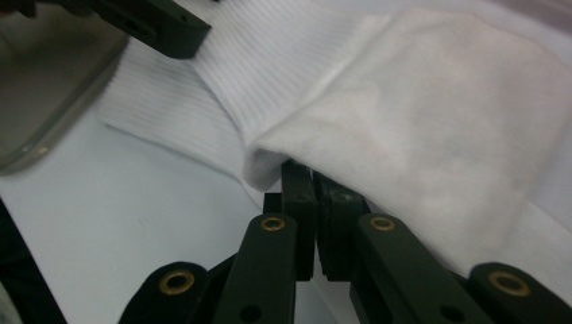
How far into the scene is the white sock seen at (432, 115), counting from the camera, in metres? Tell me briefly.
0.094 metres or so.

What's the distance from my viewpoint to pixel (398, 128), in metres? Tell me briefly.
0.095 metres from the camera.

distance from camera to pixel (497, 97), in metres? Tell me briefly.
Maybe 0.093 metres.

